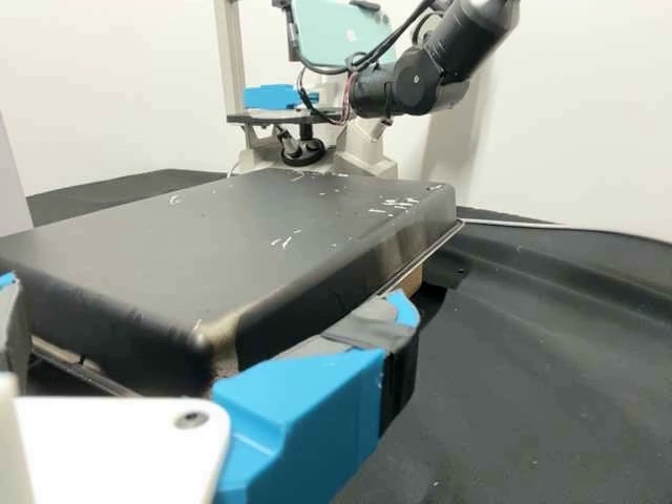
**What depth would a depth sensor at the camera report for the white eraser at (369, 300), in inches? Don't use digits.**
not found

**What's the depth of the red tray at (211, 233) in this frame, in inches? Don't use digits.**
no red tray in this image

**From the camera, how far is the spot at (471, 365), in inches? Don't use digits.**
fifteen inches

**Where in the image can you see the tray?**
(264, 232)

